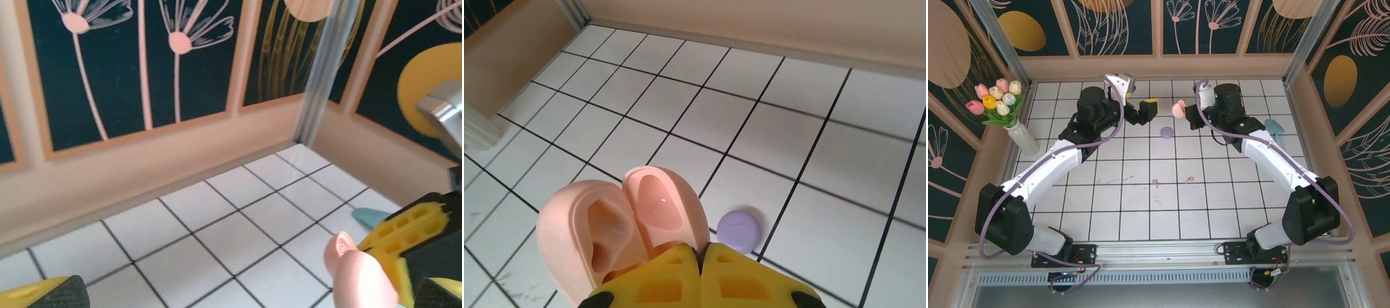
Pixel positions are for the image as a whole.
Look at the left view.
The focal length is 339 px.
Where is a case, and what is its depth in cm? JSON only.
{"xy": [364, 284], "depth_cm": 16.9}
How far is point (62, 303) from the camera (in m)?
0.083
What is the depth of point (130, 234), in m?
0.502
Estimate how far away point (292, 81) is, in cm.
74.8
